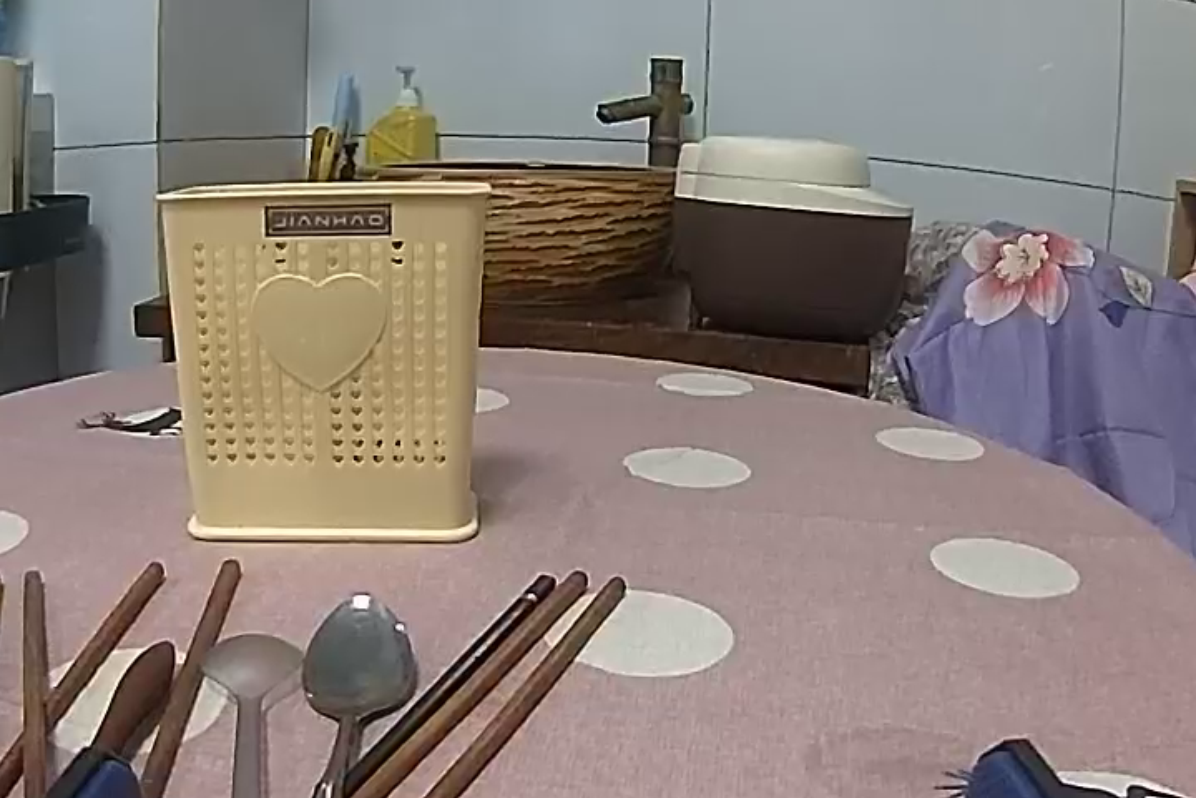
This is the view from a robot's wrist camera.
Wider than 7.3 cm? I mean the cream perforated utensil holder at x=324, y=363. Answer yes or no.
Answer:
Yes
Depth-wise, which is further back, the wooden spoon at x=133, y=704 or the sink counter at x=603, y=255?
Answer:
The sink counter, I'd say.
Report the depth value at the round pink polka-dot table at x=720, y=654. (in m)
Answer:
Approximately 0.361 m.
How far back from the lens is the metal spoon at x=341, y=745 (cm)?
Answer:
Depth: 28.8 cm.
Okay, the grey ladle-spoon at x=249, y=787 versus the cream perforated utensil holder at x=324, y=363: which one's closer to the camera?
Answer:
The grey ladle-spoon is the nearer one.
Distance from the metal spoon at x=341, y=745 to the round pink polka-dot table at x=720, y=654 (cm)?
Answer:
The distance is about 14.3 cm.
